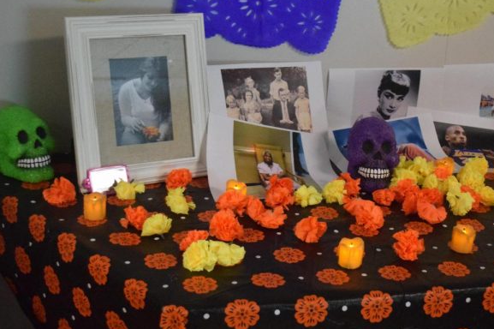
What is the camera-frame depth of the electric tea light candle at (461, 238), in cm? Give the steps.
Edge pixels: (462, 223), (462, 254)
True span across the view ≈ 5.0 cm
Span in pixels = 254 - 223 = 31 px
Focal length ≈ 640 px
Distance = focal length * true span / span in pixels = 640 * 5.0 / 31 = 103.2 cm
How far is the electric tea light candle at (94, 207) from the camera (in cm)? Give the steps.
Edge pixels: (94, 192), (94, 222)
True span across the view ≈ 5.1 cm
Span in pixels = 222 - 192 = 30 px
Distance = focal length * true span / span in pixels = 640 * 5.1 / 30 = 108.8 cm
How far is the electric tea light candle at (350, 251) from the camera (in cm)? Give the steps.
Edge pixels: (350, 237), (350, 269)
True span across the view ≈ 4.9 cm
Span in pixels = 269 - 237 = 32 px
Distance = focal length * true span / span in pixels = 640 * 4.9 / 32 = 98.0 cm
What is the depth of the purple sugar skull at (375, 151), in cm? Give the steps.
Edge pixels: (370, 116), (370, 195)
True span across the view ≈ 15.3 cm
Span in pixels = 195 - 116 = 79 px
Distance = focal length * true span / span in pixels = 640 * 15.3 / 79 = 123.9 cm
